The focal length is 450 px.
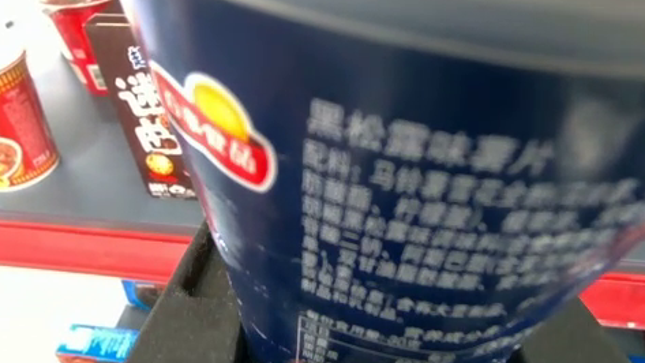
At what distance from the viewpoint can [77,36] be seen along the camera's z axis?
0.427 m

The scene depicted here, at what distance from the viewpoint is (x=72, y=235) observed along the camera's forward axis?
0.344 metres

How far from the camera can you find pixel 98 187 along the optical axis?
37.2 centimetres

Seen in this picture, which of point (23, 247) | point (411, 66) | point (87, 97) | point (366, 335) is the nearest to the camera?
point (411, 66)

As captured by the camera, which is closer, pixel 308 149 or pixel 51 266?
pixel 308 149

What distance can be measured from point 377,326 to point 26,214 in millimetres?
382

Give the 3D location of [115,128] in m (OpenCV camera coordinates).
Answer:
(-0.206, -0.052, 0.433)

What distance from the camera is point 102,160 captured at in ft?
1.310

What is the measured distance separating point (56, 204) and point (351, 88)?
391mm

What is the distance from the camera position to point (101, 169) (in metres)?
0.388

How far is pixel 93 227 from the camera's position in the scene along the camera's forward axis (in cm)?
34.4

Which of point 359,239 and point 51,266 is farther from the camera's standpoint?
point 51,266

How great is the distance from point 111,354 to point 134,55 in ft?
1.535

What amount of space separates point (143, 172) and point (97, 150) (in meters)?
0.099

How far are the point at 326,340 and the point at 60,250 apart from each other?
356 mm

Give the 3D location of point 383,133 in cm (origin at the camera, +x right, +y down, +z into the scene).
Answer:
(0.5, -0.4, 3.8)

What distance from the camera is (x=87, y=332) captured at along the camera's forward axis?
0.601m

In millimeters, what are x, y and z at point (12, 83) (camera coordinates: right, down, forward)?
(-236, -74, 329)

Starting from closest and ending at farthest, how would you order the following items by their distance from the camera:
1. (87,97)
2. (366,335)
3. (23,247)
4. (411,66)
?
(411,66) → (366,335) → (23,247) → (87,97)

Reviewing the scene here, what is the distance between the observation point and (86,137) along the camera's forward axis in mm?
424

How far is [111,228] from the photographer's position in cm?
34.3

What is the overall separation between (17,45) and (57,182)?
0.372 ft
